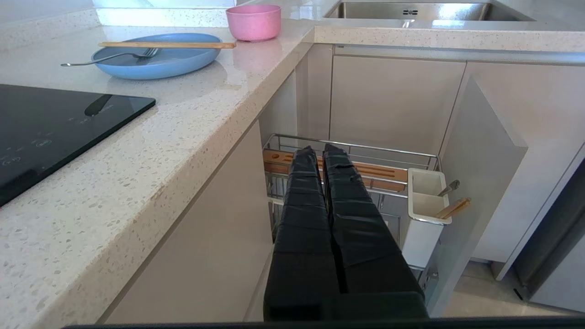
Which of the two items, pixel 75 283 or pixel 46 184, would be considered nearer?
pixel 75 283

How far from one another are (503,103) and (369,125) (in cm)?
32.2

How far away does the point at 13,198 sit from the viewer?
22.9 centimetres

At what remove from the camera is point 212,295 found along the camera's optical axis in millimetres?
412

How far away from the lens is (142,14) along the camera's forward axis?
0.795m

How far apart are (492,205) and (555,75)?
41.3 cm

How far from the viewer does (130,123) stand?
0.323m

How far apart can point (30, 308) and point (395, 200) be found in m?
0.617

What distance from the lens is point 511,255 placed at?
97.6cm

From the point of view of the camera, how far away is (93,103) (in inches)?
14.10

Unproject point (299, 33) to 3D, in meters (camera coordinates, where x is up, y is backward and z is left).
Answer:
(0.300, -0.650, -0.013)

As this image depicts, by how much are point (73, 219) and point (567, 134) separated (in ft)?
3.201

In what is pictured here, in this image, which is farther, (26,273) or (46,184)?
(46,184)

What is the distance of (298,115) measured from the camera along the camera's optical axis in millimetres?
807

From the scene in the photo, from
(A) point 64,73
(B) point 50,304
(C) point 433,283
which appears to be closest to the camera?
(B) point 50,304

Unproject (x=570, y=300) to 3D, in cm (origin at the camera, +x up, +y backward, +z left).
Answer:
(-41.9, -93.7, -88.4)

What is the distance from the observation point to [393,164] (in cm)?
89.7
